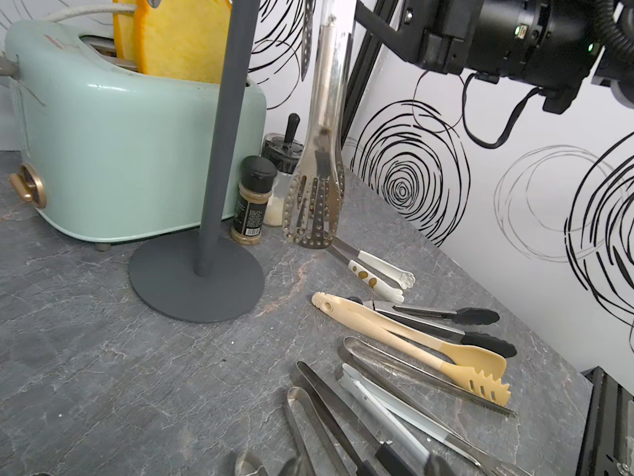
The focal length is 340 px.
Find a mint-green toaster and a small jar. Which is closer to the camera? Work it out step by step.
Mint-green toaster: at (116, 128), depth ≈ 29.1 cm
Small jar: at (257, 179), depth ≈ 40.1 cm
Depths: 29.1 < 40.1
Answer: mint-green toaster
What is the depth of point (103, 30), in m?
0.34
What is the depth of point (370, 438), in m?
0.32
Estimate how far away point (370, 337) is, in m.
0.44
